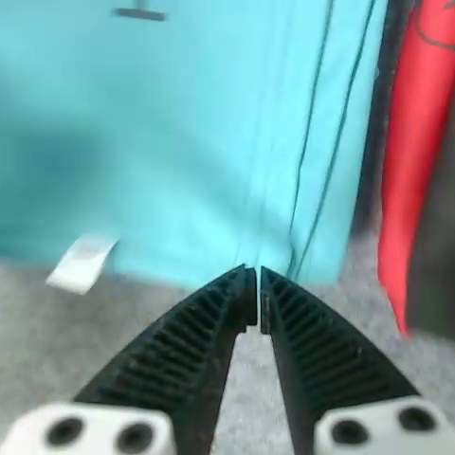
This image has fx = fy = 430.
Estimate depth: the teal shirt. Answer in centimetres.
15.7 centimetres.

Grasp planning: width of the white label in centimetres?
1.6 centimetres.

